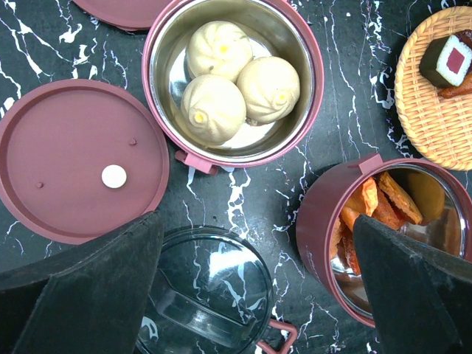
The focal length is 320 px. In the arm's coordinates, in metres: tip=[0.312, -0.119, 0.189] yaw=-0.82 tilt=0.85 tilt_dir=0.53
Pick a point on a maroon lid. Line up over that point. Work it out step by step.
Maroon lid: at (131, 15)
Spot straight below the gripper: (217, 189)
Gap right in the image ≈ -0.076 m
Gap up in the image ≈ 0.159 m
Image right, in the arm's axes = (cos(yaw), sin(yaw)) = (cos(-0.82), sin(-0.82)) = (0.682, -0.731)
Image up, in the arm's axes = (-sin(yaw), cos(yaw)) = (0.731, 0.682)
Move = gap right × image right + gap up × image up = -0.076 × (0.682, -0.731) + 0.159 × (0.731, 0.682) = (0.064, 0.164) m
Target = tip + move = (0.312, -0.119) + (0.064, 0.164) = (0.376, 0.045) m
Distance to move = √(0.064² + 0.164²) = 0.176 m
Already lined up (within 0.02 m)? 0.176 ≥ 0.02, so no
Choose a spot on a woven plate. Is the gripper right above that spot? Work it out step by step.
Woven plate: at (464, 128)
Spot straight below the gripper: (217, 189)
Gap right in the image ≈ 0.282 m
Gap up in the image ≈ 0.066 m
Image right, in the arm's axes = (cos(yaw), sin(yaw)) = (cos(-0.82), sin(-0.82)) = (0.682, -0.731)
Image up, in the arm's axes = (-sin(yaw), cos(yaw)) = (0.731, 0.682)
Move = gap right × image right + gap up × image up = 0.282 × (0.682, -0.731) + 0.066 × (0.731, 0.682) = (0.241, -0.161) m
Target = tip + move = (0.312, -0.119) + (0.241, -0.161) = (0.553, -0.280) m
Distance to move = √(0.241² + (-0.161)²) = 0.290 m
Lined up (within 0.02 m)? 0.290 ≥ 0.02, so no
